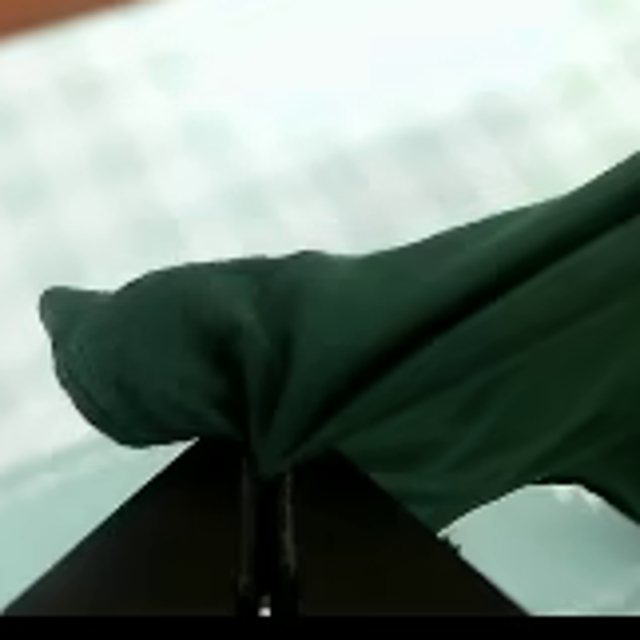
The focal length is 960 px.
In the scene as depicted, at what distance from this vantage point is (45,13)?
800mm

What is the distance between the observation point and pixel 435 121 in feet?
2.60

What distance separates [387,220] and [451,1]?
0.24 meters

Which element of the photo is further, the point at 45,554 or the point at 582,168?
the point at 582,168

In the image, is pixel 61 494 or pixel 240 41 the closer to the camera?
pixel 61 494

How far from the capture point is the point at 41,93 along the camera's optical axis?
765 millimetres

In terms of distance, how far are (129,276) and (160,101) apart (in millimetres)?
165

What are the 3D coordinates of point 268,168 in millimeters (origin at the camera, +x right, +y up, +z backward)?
(-41, 120, -754)

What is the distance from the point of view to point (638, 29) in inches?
33.73

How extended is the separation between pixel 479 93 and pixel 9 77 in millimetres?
390

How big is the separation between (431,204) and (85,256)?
27.1cm

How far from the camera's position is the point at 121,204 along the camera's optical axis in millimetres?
726

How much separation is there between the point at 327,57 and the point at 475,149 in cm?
14.9

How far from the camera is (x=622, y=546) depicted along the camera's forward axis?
651 mm

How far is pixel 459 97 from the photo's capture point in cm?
80.5

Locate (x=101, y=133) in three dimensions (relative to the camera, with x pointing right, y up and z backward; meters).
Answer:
(-0.175, 0.149, -0.753)

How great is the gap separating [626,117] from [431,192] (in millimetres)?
190

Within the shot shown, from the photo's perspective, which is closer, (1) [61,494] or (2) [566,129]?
(1) [61,494]

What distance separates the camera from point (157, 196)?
732 mm

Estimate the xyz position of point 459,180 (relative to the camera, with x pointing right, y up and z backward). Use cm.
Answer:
(11.1, 11.1, -76.8)

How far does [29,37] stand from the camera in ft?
2.58
